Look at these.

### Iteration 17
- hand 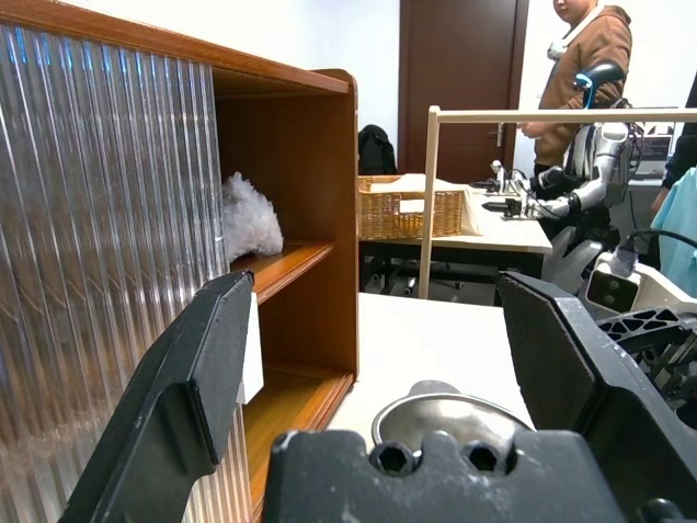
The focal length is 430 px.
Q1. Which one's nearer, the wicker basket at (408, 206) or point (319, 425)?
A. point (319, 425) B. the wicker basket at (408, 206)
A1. A

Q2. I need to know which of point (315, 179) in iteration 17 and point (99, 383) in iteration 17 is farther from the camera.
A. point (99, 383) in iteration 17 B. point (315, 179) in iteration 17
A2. B


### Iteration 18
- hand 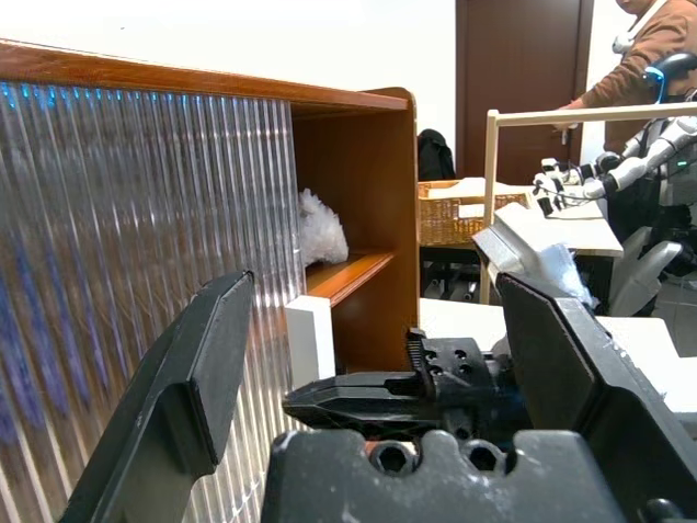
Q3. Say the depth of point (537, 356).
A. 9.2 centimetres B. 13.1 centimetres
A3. A


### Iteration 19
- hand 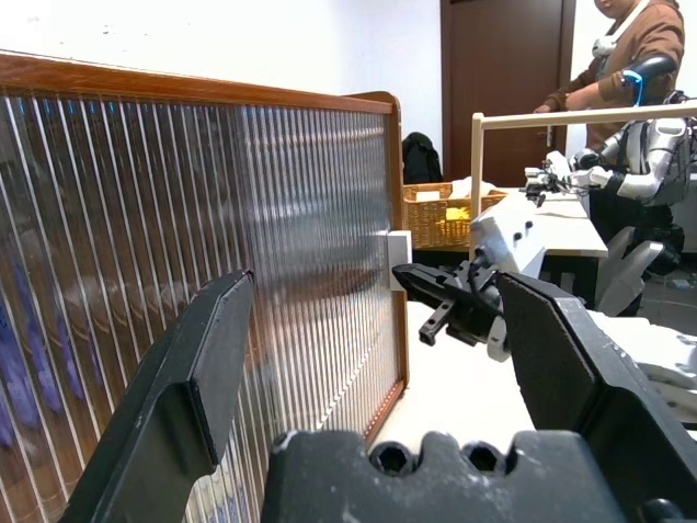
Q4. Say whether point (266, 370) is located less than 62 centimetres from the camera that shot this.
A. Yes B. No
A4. A

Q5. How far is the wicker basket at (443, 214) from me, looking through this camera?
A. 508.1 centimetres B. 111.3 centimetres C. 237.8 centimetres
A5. B

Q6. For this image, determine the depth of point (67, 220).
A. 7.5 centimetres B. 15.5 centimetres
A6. B

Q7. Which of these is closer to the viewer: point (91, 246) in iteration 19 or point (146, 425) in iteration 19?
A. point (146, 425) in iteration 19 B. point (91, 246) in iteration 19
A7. A

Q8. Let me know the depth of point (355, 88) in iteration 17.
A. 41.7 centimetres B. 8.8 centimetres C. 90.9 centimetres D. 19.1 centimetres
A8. A

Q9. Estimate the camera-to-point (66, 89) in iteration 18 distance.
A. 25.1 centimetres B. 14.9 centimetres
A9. B

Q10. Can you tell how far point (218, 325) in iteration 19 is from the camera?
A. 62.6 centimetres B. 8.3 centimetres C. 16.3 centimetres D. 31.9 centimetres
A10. B

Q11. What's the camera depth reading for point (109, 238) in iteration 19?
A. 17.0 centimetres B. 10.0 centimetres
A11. A

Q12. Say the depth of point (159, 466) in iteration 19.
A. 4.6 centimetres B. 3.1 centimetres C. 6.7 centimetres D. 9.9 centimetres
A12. C

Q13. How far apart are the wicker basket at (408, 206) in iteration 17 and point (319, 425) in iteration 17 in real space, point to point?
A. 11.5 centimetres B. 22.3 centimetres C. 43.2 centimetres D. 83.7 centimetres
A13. D

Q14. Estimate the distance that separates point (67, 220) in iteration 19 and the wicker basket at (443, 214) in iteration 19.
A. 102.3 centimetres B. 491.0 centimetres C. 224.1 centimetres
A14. A

